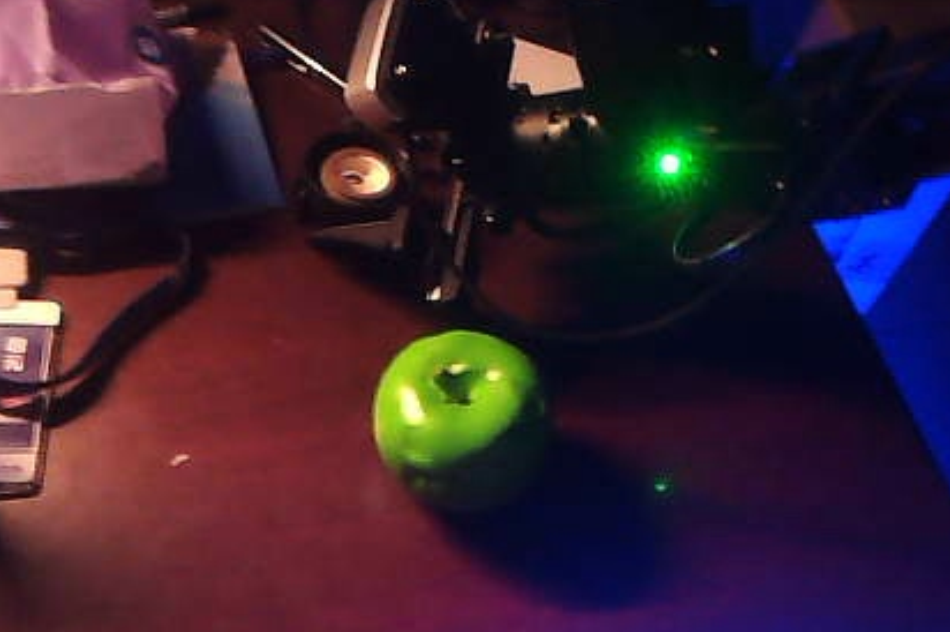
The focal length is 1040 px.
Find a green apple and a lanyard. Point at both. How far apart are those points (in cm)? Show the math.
Green apple: at (462, 420), depth ≈ 44.6 cm
Lanyard: at (107, 365), depth ≈ 52.2 cm
Gap across the image ≈ 17.7 cm
Depth gap = 52.2 - 44.6 = 7.6 cm
Straight-line distance = sqrt(gap across the image^2 + depth gap^2) = sqrt(17.7^2 + 7.6^2) = 19.3 cm
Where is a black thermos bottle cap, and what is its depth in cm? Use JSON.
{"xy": [358, 183], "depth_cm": 55.6}
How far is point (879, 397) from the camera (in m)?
0.56
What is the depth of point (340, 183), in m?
0.55
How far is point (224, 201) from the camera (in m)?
0.59
